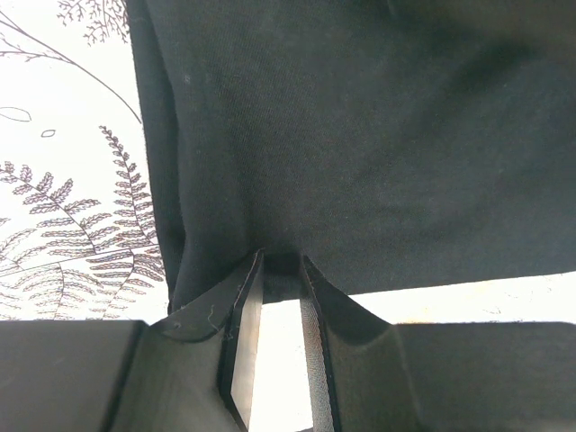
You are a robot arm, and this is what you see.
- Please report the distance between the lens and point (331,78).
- 4.4 in, roughly.
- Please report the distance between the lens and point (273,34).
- 3.9 in, roughly.
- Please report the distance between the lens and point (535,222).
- 6.6 in, roughly.
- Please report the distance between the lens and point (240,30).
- 3.8 in, roughly.
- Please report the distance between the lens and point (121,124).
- 4.3 in, roughly.
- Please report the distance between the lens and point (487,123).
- 5.3 in, roughly.
